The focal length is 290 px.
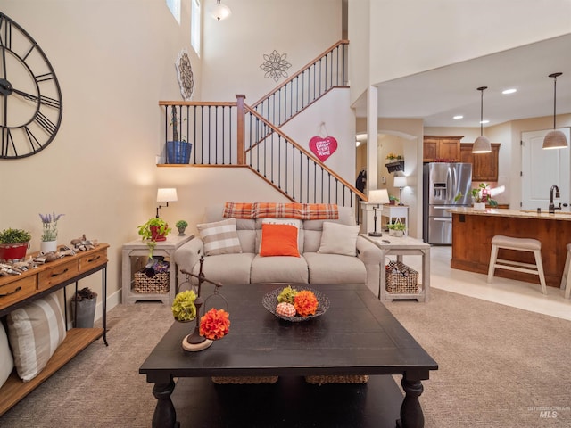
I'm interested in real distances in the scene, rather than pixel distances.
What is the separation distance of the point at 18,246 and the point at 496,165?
8419 millimetres

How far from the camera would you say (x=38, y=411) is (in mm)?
1604

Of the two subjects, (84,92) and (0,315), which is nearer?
(0,315)

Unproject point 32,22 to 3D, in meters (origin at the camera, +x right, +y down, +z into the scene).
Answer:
(-1.78, -1.34, 2.06)

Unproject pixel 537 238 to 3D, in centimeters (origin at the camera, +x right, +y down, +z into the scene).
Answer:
(338, 33, 393)

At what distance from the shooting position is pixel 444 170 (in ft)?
21.2

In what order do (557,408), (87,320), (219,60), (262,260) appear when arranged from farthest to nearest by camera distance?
(219,60), (262,260), (87,320), (557,408)

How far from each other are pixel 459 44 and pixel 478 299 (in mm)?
3094

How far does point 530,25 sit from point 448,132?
4269 mm

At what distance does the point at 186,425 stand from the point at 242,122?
149 inches

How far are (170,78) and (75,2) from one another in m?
2.24

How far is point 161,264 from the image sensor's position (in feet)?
11.1

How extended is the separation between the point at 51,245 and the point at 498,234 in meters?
5.22

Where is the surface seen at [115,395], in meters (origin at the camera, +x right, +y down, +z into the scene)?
(-1.00, 1.07, 1.73)

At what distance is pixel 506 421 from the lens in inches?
60.6

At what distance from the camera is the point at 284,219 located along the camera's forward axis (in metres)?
3.66

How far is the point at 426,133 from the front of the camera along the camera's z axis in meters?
7.27

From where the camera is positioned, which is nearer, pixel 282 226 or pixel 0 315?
pixel 0 315

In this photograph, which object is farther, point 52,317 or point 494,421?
point 52,317

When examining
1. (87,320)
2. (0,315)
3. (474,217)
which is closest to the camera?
(0,315)

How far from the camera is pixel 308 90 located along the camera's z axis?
21.5ft

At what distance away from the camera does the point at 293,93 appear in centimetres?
663

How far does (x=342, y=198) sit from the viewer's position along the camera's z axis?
5289 mm
